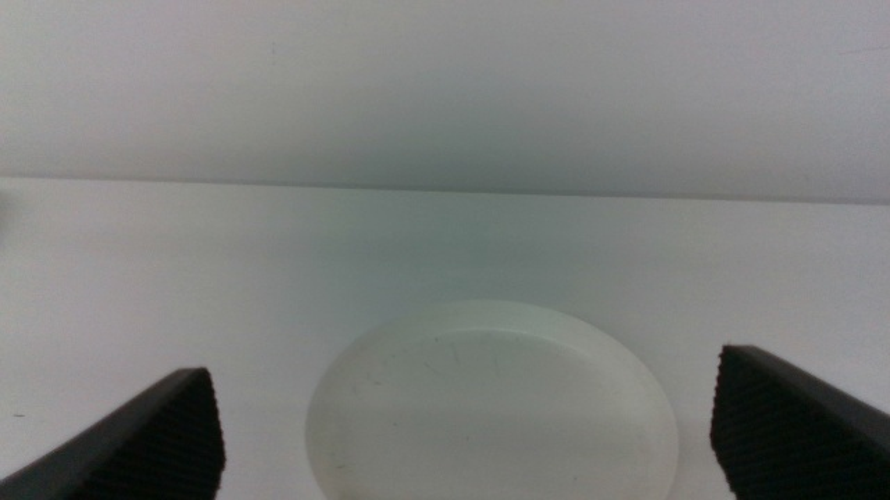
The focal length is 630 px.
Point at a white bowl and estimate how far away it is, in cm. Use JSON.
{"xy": [490, 404], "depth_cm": 34.8}
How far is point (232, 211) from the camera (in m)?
0.534
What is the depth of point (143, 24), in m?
0.588
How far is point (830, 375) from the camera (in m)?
0.382
